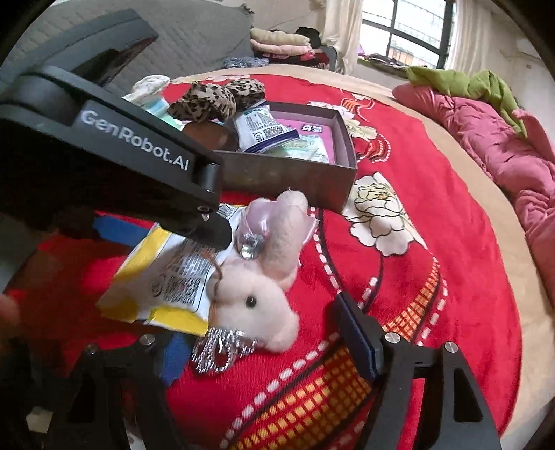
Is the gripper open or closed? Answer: It is open.
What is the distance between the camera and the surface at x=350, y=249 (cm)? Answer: 13.9
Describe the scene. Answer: A pale pink plush toy and a yellow-and-white package lie on a red floral cloth, with black gripper parts in the foreground. Behind them is an open box holding small packages. Further back are folded fabrics, a pink blanket with a green cloth on it, and a bright window.
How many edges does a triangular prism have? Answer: Nine edges
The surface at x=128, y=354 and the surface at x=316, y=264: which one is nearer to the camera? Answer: surface at x=128, y=354
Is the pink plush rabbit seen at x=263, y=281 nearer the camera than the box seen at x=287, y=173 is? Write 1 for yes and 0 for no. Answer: 1
